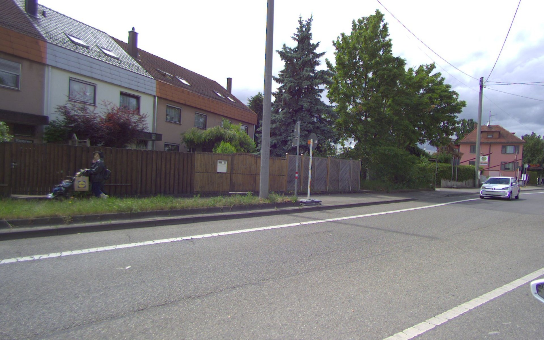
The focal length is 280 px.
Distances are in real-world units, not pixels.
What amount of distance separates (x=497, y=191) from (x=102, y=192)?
2242 centimetres

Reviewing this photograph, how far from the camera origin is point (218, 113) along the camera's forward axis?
24840 millimetres

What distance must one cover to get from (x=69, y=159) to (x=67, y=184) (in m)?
1.59

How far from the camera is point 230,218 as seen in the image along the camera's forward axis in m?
8.32

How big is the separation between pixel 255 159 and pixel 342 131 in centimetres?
1031

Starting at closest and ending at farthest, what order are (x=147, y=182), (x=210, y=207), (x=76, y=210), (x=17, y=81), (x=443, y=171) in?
(x=76, y=210) < (x=210, y=207) < (x=147, y=182) < (x=17, y=81) < (x=443, y=171)

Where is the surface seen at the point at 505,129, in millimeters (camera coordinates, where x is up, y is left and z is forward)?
(7697, -43276, 52290)

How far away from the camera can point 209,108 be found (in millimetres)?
23678

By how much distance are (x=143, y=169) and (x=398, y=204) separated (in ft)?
36.4

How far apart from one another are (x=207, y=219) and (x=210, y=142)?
493 inches

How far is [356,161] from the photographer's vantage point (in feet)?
55.9

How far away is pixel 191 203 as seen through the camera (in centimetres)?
829

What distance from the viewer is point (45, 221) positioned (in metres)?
6.23

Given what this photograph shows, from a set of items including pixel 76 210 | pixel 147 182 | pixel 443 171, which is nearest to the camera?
pixel 76 210

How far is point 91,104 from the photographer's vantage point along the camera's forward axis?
15.7m

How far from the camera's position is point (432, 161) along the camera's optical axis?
29274 millimetres

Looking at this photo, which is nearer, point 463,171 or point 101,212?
point 101,212

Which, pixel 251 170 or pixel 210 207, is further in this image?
pixel 251 170

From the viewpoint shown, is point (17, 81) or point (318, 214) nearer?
point (318, 214)

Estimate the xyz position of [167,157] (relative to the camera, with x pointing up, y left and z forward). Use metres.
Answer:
(0.53, 4.16, 10.85)

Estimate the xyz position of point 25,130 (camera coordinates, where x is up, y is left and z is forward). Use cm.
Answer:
(191, 1191, 1337)

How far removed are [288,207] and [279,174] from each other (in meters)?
4.11

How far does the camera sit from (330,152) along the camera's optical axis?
1600 cm
